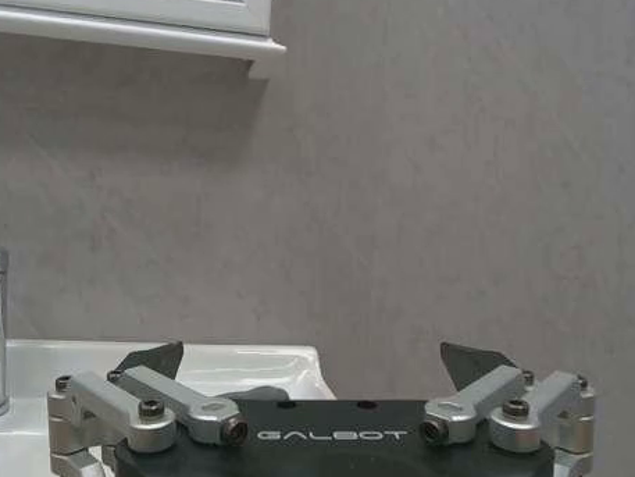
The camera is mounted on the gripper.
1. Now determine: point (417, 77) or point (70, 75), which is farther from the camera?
Point (417, 77).
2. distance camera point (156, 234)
~0.707 m.
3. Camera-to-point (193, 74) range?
~0.706 m.
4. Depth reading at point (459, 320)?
~0.820 m.
